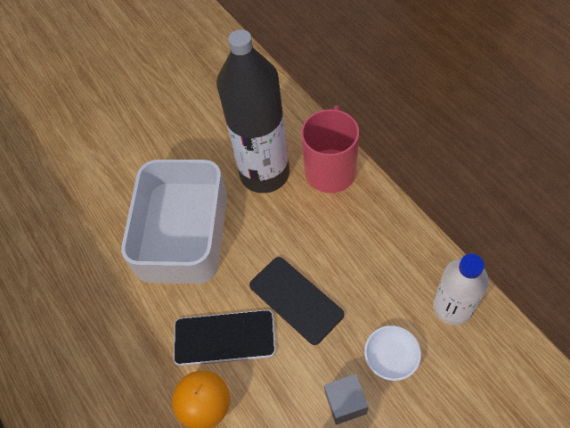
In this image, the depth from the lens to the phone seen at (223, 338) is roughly 90.0 cm.
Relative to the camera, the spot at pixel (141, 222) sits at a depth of 99.4 cm.
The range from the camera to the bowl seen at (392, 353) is 87.3 cm.
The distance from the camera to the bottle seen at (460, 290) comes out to 79.8 cm.
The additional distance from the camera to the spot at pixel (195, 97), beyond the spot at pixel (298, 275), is 20.9 cm.
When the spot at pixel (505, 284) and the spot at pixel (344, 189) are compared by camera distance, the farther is the spot at pixel (505, 284).
